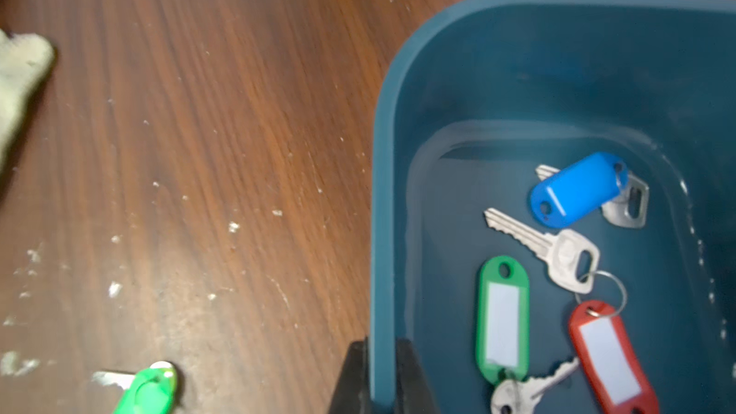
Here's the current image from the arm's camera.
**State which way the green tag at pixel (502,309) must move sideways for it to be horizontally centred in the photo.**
left

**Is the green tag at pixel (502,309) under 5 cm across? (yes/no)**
yes

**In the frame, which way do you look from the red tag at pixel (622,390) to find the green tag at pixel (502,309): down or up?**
up

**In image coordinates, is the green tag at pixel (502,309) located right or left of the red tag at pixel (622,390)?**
left

